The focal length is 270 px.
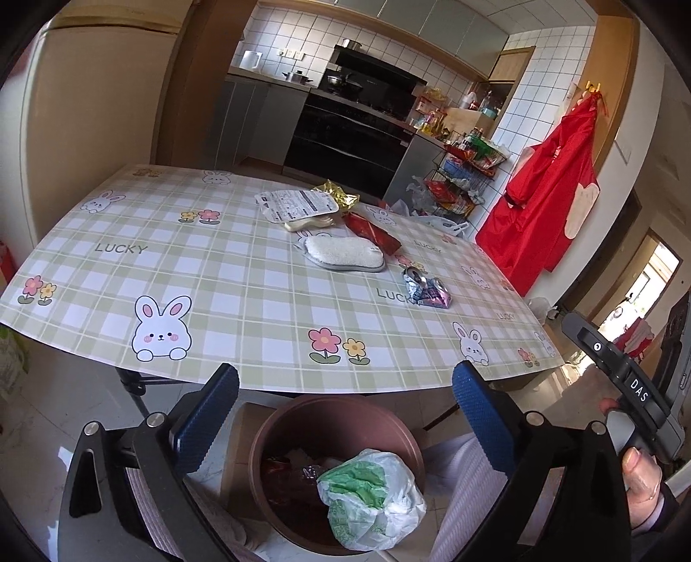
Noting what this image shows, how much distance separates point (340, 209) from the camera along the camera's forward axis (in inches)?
23.06

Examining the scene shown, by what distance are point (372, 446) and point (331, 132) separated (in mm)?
2114

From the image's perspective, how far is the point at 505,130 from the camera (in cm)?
138.9

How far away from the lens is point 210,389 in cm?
8.3

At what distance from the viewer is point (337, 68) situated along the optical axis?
1823mm

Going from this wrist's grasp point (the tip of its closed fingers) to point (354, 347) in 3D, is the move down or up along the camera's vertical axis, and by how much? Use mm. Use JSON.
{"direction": "down", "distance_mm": 42}

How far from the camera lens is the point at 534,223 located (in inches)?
31.88

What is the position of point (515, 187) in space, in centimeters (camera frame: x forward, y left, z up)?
(92.4, -75.2, 43.7)

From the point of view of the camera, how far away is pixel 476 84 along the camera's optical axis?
1.799 meters

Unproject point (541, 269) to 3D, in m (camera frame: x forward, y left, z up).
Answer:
(0.895, -0.837, 0.075)

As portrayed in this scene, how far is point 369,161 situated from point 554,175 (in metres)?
1.574

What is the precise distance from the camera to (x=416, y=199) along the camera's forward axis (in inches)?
70.02

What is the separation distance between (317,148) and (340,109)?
380 mm

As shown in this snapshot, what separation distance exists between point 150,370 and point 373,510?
0.309 metres

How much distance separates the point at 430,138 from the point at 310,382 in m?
2.166

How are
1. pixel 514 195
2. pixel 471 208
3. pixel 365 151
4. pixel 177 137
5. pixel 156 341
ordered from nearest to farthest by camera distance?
1. pixel 156 341
2. pixel 177 137
3. pixel 514 195
4. pixel 471 208
5. pixel 365 151

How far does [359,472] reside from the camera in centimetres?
31.3

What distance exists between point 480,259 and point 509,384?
758mm

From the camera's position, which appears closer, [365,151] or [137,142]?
[137,142]

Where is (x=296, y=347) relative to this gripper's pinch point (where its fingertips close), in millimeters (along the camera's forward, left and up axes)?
(170, 54, -35)

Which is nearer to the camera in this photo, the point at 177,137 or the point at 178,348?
the point at 178,348

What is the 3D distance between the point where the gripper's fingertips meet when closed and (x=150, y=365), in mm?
211

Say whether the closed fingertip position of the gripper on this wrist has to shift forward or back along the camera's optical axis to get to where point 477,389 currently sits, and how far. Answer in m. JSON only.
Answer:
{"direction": "back", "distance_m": 0.045}

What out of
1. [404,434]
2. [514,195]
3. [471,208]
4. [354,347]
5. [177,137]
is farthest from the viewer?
[471,208]

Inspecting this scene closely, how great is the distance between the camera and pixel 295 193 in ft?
1.852

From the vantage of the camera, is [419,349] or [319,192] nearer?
[419,349]

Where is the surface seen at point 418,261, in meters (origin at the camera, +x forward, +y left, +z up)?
(0.602, -0.175, 0.061)
